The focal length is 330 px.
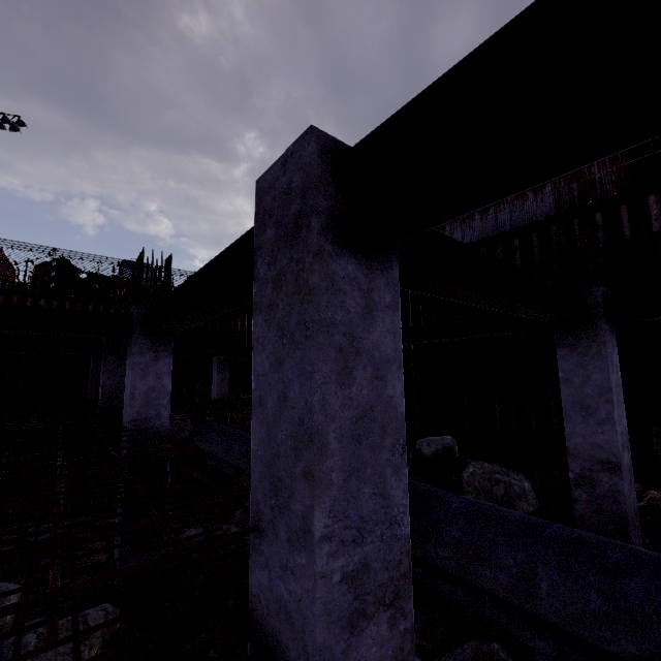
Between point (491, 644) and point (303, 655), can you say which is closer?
point (303, 655)

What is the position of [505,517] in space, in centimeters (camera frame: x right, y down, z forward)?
(152, 163, 287)

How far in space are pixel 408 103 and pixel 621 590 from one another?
3.10 m

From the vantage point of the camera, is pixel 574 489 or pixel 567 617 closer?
pixel 567 617

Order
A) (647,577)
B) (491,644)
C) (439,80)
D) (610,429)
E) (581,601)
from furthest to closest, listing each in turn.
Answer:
(610,429), (491,644), (581,601), (647,577), (439,80)

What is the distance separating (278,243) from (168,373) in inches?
188

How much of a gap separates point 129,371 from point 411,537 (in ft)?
15.9

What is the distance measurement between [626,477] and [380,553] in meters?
4.84

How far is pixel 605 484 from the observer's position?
14.7 ft

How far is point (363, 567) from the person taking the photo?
4.89ft

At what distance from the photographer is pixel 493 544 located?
2740 mm

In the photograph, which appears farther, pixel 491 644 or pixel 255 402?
pixel 491 644

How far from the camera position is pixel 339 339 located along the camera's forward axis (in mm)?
1554

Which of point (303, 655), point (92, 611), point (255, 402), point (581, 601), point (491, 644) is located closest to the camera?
point (303, 655)

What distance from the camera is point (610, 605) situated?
2.12 meters

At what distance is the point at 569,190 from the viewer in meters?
11.2

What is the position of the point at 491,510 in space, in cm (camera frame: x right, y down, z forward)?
(145, 163, 299)

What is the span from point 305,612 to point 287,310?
4.28 feet

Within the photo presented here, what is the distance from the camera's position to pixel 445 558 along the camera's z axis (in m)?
3.03

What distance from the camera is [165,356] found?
18.6 ft

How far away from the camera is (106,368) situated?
30.4 feet

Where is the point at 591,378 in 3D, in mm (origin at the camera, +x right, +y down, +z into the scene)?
(3702, 682, 4691)

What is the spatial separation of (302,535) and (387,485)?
48 cm
